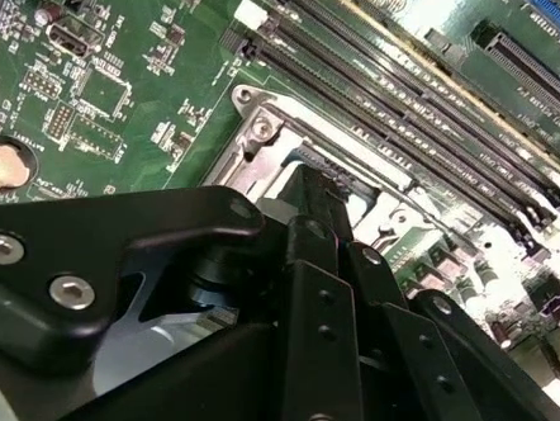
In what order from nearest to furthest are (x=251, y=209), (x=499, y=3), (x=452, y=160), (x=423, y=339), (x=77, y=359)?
(x=77, y=359), (x=423, y=339), (x=251, y=209), (x=499, y=3), (x=452, y=160)

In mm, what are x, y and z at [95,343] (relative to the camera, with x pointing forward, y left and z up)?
(70, 26, -19)

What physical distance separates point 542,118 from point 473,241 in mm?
59

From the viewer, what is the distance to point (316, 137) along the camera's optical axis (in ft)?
0.64

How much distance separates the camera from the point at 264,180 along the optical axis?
202 mm

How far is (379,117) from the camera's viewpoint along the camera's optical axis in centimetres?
19.4

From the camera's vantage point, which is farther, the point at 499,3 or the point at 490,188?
the point at 490,188

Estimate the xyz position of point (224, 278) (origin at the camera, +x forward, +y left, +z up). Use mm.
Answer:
(107, 12, -15)

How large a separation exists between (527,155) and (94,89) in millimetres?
171

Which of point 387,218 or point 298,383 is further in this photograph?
point 387,218

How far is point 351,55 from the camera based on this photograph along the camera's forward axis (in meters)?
0.18

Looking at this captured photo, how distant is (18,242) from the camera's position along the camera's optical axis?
0.07 meters

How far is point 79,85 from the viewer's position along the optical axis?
0.19 metres

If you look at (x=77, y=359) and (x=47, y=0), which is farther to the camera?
(x=47, y=0)

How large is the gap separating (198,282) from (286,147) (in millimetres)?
99

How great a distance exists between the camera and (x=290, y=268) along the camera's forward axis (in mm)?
98

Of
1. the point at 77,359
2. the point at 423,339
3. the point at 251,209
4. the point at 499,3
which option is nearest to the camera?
the point at 77,359

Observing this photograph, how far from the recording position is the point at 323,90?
18.6 centimetres

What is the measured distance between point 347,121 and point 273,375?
0.446 feet

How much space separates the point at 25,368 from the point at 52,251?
0.02 m

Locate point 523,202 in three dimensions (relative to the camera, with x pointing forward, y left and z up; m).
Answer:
(0.207, -0.101, 0.003)

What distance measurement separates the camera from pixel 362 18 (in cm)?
17.5

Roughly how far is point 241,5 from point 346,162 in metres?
0.07
